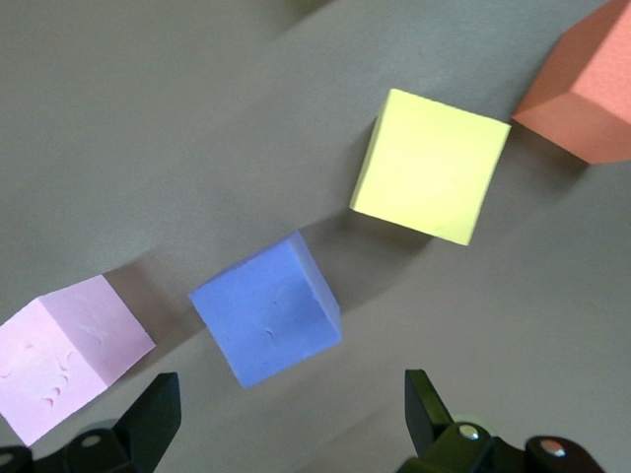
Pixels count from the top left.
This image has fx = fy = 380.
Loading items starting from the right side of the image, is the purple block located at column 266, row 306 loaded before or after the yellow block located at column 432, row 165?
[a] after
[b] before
a
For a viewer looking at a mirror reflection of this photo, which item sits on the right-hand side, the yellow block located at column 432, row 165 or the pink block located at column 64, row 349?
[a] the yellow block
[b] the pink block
b
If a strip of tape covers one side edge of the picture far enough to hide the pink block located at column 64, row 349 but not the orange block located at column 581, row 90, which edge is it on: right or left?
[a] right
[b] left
b
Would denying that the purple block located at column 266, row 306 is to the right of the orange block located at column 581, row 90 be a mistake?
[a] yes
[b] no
b
